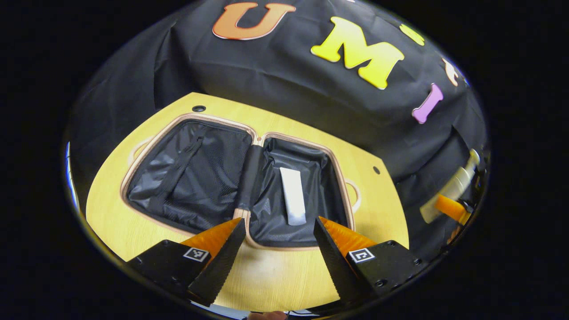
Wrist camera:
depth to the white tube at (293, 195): 297 millimeters
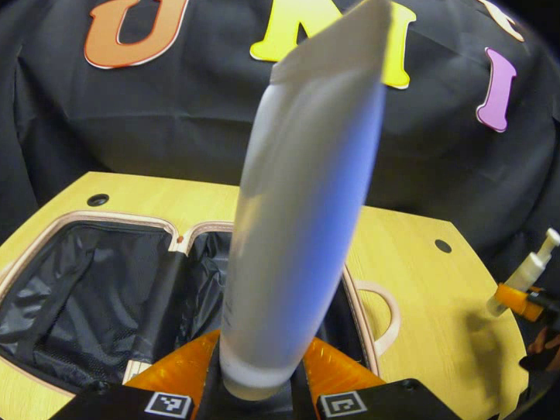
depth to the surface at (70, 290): 196 millimeters
